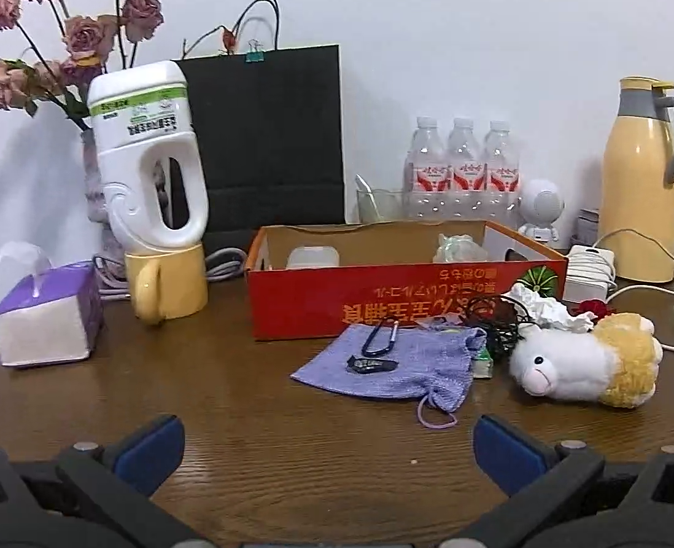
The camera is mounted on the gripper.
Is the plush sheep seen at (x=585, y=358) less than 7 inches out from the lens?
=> No
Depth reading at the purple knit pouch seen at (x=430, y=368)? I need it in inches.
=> 13.0 inches
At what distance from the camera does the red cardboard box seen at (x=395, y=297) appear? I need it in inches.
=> 17.0 inches
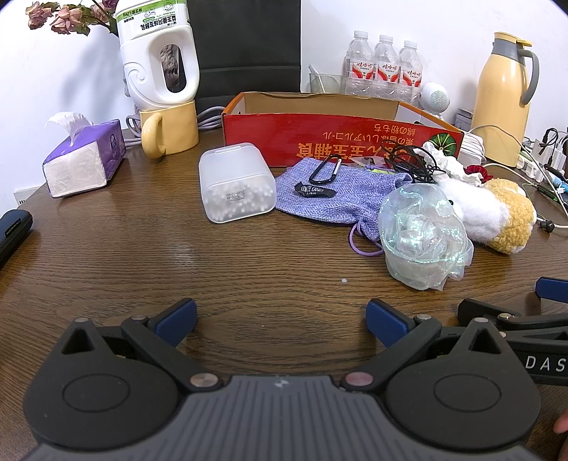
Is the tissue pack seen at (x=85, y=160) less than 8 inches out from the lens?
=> No
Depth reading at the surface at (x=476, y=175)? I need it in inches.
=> 9.6 inches
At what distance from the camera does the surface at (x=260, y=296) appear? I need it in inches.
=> 6.6 inches
